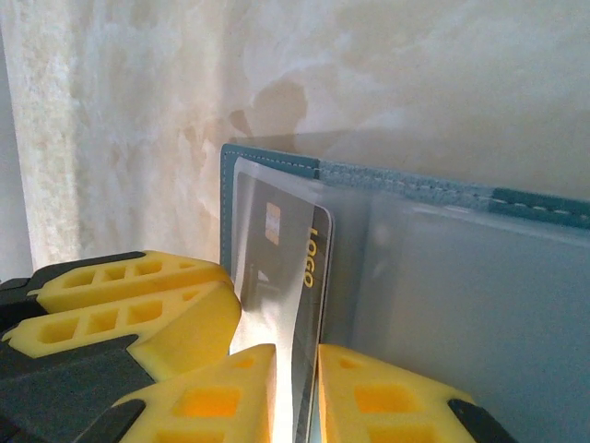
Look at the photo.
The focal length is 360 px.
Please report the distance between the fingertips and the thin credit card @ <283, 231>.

Right now, the thin credit card @ <283, 231> is 3.9 centimetres from the gripper tips.

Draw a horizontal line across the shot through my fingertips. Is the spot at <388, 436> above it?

No.

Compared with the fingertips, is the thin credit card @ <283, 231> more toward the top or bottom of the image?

The thin credit card @ <283, 231> is closer to the top edge than the fingertips.

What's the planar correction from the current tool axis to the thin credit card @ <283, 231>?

In gripper coordinates, pointing the fingers straight at the thin credit card @ <283, 231> calls for a shift of 0.4 centimetres left and 2.2 centimetres up.

